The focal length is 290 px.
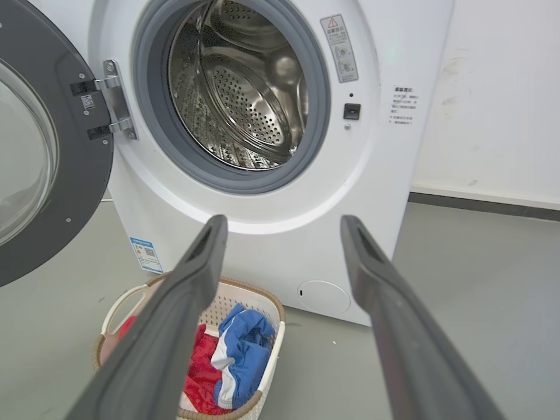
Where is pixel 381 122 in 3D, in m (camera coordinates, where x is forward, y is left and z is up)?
(0.383, -0.135, 0.117)

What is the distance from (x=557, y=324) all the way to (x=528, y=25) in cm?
74.6

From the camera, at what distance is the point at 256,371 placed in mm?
466

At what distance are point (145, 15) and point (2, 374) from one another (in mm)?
764

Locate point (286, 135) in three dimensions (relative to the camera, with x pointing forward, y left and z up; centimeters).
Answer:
(85.6, -1.6, 22.3)

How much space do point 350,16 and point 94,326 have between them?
0.802 metres

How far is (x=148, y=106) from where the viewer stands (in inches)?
20.04

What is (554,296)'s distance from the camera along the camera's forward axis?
27.86 inches

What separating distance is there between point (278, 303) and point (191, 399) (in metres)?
0.205

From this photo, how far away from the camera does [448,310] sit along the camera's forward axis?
69.1cm

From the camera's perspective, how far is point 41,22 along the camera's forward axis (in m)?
0.386

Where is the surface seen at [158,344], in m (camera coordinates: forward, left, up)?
(0.065, 0.027, -0.030)

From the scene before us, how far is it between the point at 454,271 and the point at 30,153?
3.172 feet

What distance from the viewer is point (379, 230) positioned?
479mm

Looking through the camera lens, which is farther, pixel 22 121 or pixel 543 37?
pixel 543 37

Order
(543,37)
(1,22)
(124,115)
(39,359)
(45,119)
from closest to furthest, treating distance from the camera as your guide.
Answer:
1. (1,22)
2. (45,119)
3. (124,115)
4. (39,359)
5. (543,37)

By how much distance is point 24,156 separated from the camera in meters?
0.420

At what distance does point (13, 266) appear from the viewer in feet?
1.501

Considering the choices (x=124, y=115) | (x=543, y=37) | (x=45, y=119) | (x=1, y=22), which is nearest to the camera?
(x=1, y=22)

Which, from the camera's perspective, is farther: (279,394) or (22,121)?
(279,394)

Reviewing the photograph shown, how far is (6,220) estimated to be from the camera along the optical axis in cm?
43.4

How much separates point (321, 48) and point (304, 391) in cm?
58.6

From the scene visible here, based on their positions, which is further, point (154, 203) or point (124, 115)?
point (154, 203)
